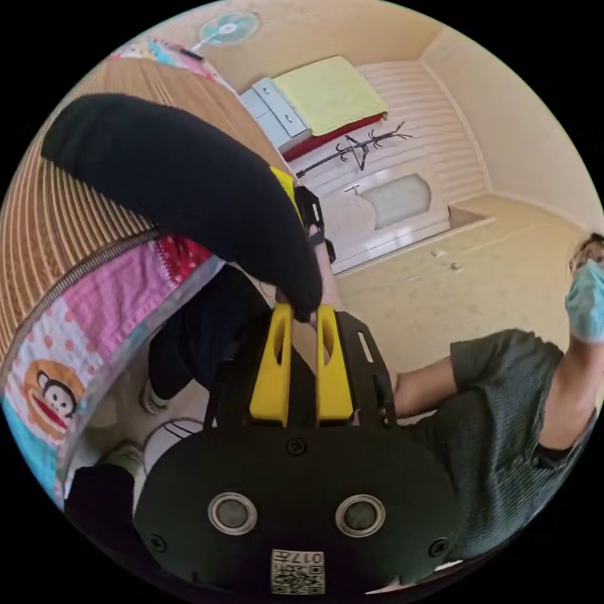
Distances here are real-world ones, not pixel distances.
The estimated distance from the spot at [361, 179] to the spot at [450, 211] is 134.1 cm.
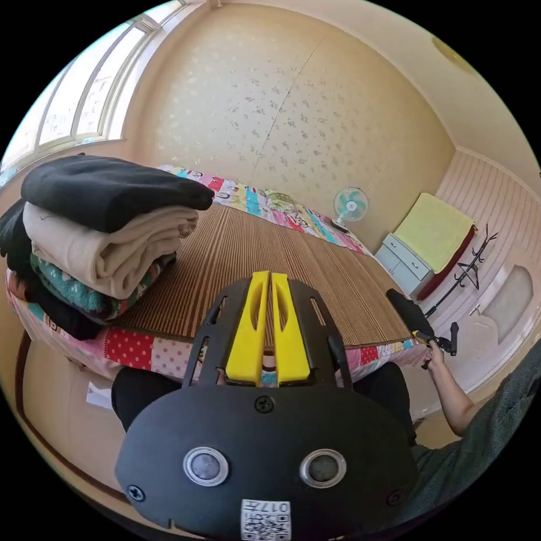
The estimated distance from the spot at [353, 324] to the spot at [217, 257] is 57.4 cm.
